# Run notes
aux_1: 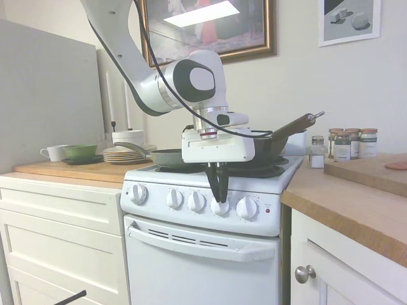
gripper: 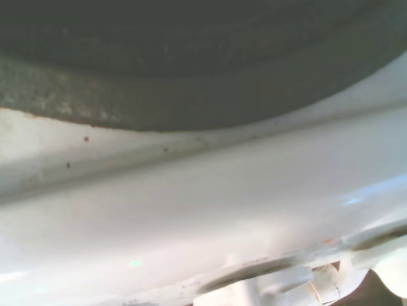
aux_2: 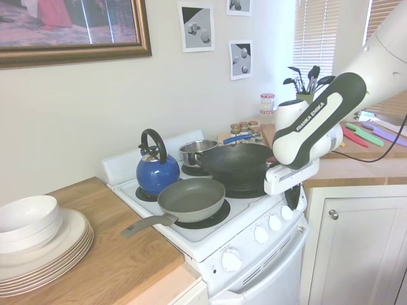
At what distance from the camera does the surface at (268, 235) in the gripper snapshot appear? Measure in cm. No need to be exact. 11 centimeters
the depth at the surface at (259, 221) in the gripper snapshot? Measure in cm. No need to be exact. 10 centimeters
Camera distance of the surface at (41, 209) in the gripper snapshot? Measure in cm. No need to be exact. 9 centimeters
